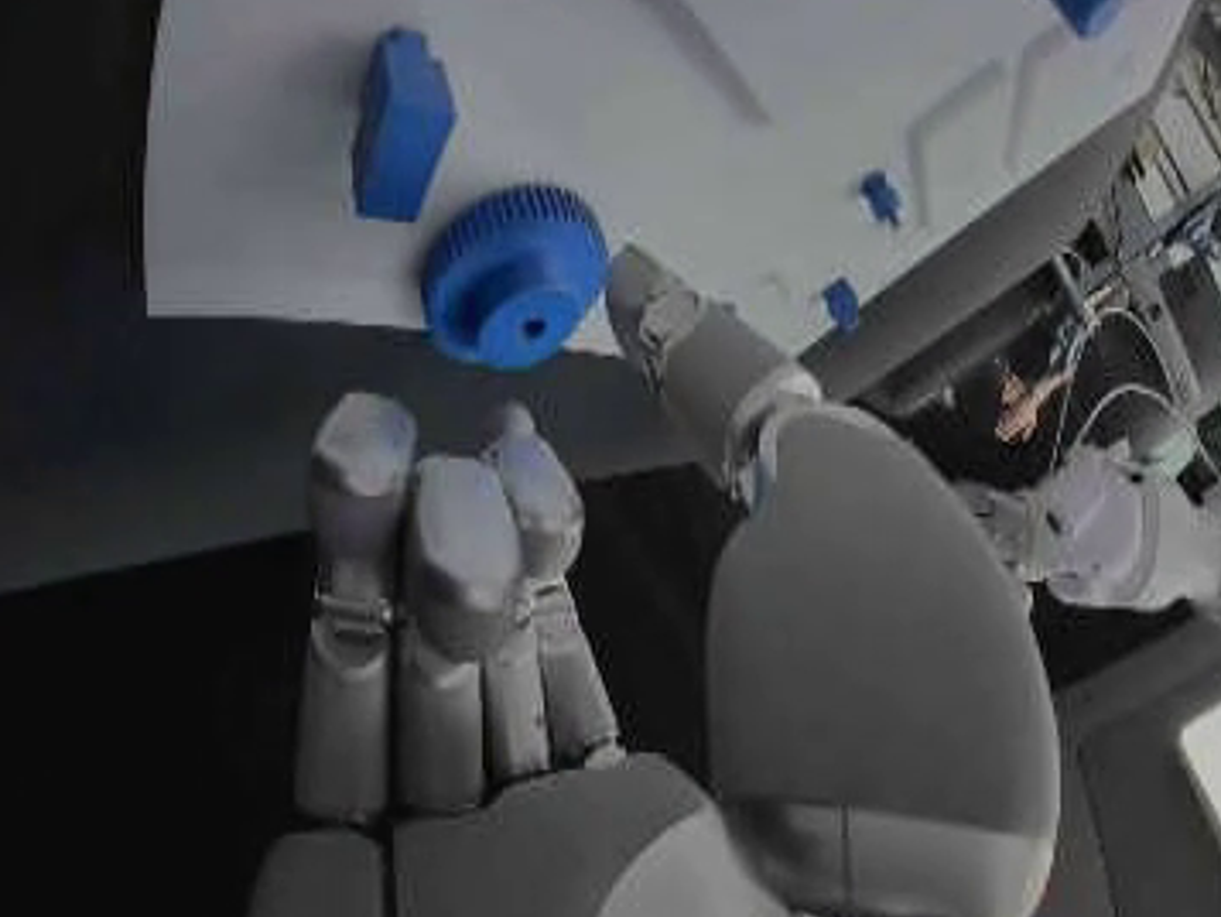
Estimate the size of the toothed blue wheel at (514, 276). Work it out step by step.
Physical span ~ 5.6 cm
Opposite edges: (442, 349), (584, 207)
Span in pixels = sqrt((584 - 442)**2 + (349 - 207)**2) = 201 px
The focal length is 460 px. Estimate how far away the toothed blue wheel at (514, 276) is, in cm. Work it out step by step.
Distance from the camera = focal length * physical span / span in pixels = 460 * 5.6 / 201 = 12.8 cm
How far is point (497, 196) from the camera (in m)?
0.112
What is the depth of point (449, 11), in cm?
6.7
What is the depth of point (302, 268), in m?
0.099
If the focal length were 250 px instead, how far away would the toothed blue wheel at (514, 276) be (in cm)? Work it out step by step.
Distance from the camera = focal length * physical span / span in pixels = 250 * 5.6 / 201 = 7.0 cm
